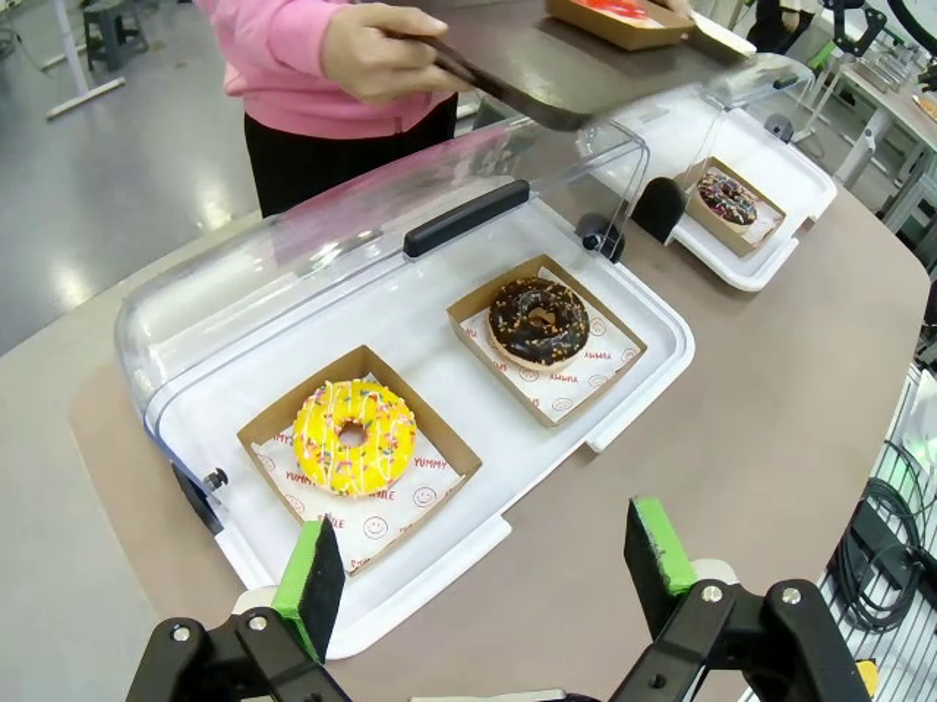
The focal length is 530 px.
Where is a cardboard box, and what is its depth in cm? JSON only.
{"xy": [479, 299], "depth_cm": 48.6}
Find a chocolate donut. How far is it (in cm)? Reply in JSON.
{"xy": [538, 321], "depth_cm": 47.7}
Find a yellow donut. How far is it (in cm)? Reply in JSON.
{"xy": [337, 467], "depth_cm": 37.7}
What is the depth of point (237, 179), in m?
1.880
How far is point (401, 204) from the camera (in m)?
0.317
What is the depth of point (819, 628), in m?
0.073
